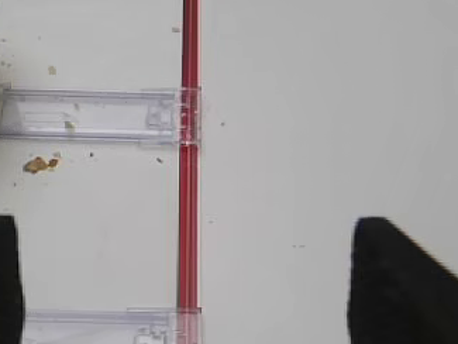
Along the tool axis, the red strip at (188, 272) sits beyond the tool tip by 19.0 centimetres.
